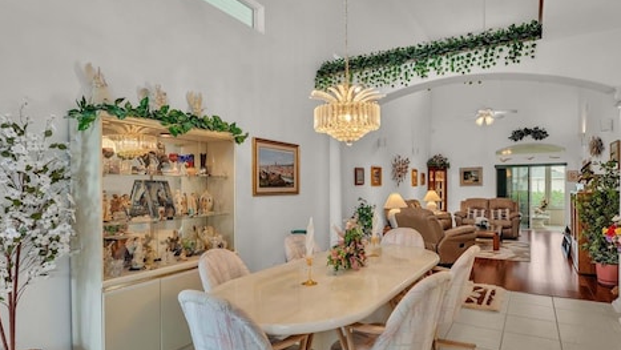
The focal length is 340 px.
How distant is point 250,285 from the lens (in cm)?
230

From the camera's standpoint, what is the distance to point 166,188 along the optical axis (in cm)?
323

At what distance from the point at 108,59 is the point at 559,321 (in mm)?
4835

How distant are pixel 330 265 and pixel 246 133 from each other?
185 cm

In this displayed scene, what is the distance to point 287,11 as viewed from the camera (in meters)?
4.87

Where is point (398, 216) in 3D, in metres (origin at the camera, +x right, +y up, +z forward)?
(1.66, -0.78, 6.18)

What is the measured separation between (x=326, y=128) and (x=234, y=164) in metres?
1.00

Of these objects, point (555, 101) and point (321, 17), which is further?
point (555, 101)

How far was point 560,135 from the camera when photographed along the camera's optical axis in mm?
9568

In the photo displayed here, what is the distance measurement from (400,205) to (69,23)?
6748mm

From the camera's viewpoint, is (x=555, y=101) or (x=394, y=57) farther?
(x=555, y=101)

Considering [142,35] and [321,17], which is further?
[321,17]

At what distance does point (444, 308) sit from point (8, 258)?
8.98 feet

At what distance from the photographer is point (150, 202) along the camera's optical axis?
122 inches

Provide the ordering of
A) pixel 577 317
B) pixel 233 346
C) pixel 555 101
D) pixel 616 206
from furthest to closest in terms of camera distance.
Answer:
pixel 555 101 > pixel 616 206 > pixel 577 317 > pixel 233 346

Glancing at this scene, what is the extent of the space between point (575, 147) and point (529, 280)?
693cm

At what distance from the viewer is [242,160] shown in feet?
13.6

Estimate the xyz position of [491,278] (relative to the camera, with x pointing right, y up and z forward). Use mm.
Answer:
(2771, -1588, 4856)

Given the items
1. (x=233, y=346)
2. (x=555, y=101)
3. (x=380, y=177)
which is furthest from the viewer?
(x=555, y=101)

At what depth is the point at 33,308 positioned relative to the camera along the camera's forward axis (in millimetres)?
2517

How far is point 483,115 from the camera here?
8150mm

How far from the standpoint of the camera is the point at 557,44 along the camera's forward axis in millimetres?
3657

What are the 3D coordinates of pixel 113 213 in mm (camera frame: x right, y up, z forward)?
(-1480, -303, 2771)
